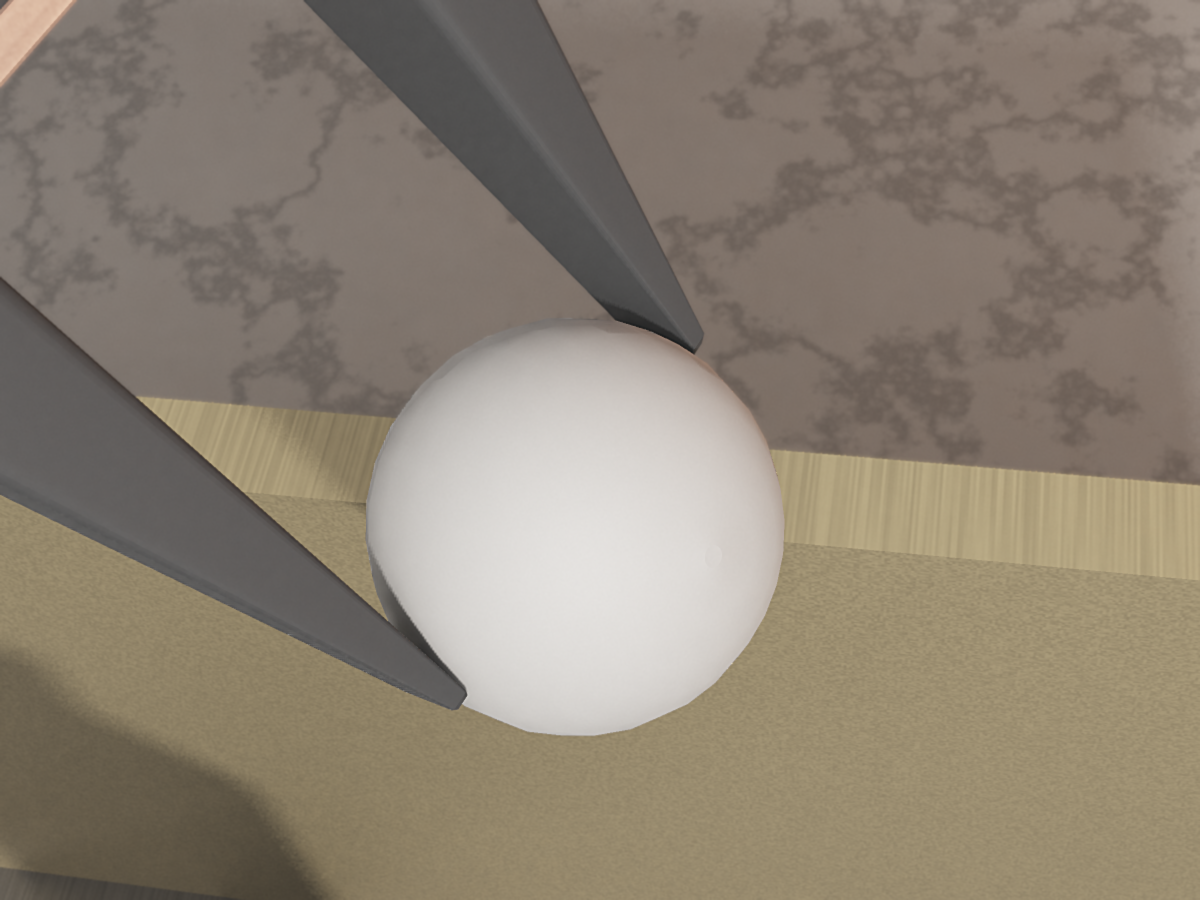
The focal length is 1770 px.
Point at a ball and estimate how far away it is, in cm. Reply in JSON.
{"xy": [576, 525], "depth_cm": 25.0}
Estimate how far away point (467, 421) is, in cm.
25.9
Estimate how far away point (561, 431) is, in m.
0.254
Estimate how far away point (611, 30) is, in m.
1.794
